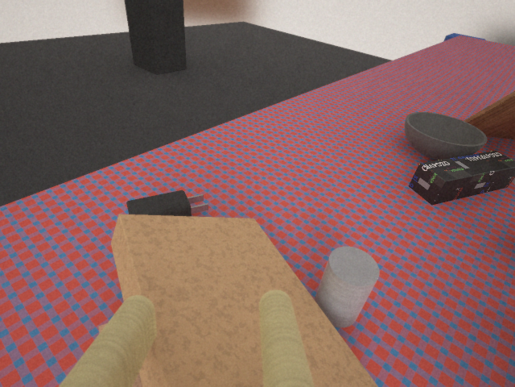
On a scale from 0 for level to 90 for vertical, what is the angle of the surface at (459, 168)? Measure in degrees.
~0 deg

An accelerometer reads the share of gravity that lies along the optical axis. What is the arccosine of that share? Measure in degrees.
~52 deg

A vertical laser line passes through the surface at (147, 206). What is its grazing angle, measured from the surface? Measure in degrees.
~89 deg

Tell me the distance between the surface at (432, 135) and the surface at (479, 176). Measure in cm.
~13 cm

